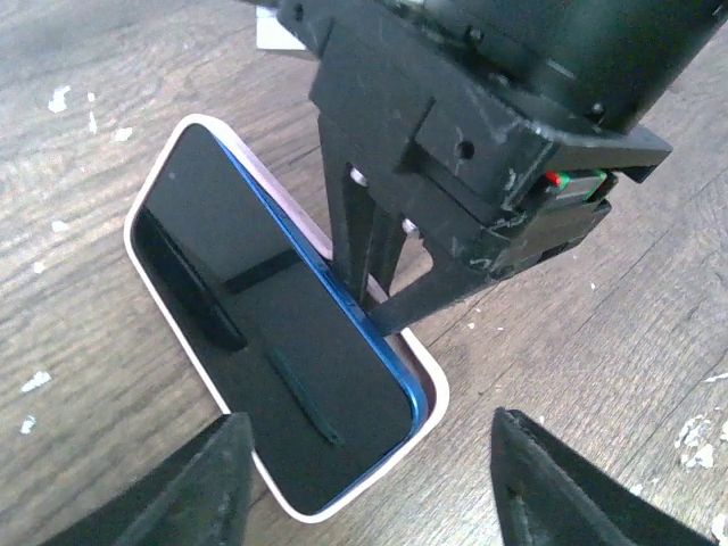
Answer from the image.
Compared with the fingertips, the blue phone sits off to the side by 3.9 cm to the left.
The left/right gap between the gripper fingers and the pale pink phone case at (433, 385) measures 2.0 cm to the right.
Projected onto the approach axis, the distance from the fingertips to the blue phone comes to 6.5 cm.
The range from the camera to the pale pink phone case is 13.9 cm.
